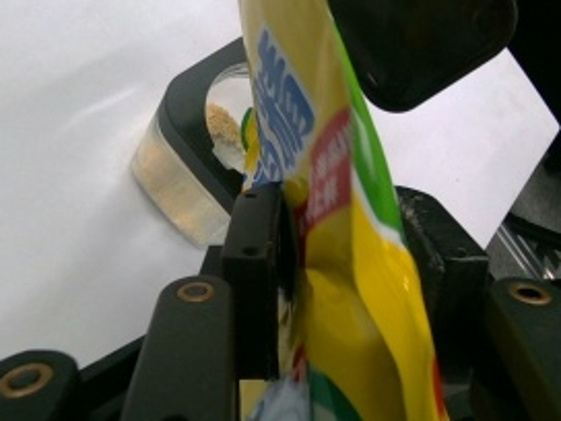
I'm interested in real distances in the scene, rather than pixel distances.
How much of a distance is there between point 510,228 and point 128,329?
1.39 metres

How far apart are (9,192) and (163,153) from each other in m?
0.08

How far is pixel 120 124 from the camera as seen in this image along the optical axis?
0.25 m

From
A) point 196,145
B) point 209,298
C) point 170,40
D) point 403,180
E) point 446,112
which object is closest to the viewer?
point 209,298

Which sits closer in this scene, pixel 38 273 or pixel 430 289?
pixel 430 289

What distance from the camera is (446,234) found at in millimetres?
83

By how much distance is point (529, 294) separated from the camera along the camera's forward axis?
0.237 ft

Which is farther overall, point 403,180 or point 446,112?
point 446,112

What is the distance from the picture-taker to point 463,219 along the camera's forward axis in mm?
356

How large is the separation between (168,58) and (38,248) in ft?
0.43

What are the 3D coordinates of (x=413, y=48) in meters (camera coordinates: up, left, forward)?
(0.068, -0.056, 0.187)

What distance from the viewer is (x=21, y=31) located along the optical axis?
23.6cm

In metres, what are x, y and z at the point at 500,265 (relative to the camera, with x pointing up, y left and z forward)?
(-0.164, -0.659, 1.325)

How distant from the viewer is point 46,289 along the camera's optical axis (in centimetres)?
21.4

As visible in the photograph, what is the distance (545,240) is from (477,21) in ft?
4.56

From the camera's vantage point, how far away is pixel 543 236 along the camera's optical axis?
1338 millimetres

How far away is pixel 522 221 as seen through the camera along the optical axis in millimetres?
1359

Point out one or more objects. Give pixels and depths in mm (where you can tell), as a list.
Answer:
- container (192, 176): 190 mm
- bag (337, 279)
